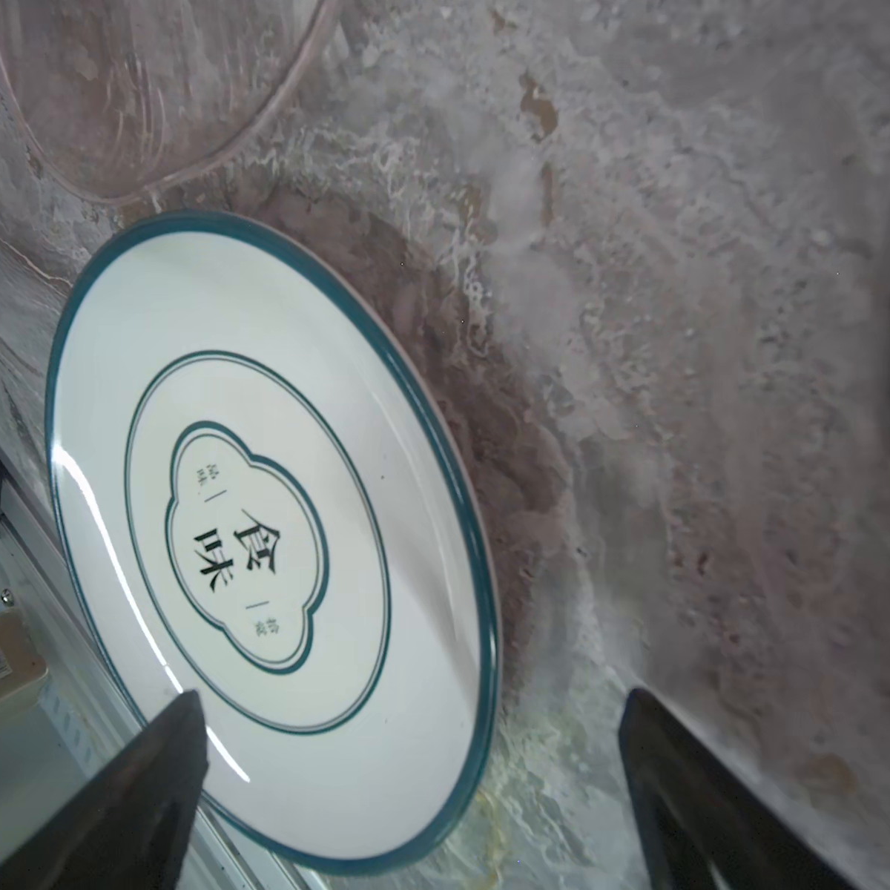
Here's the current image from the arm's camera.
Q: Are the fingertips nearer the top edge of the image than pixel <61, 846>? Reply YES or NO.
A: YES
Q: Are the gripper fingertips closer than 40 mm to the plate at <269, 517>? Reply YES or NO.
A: NO
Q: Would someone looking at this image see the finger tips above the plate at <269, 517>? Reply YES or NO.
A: NO
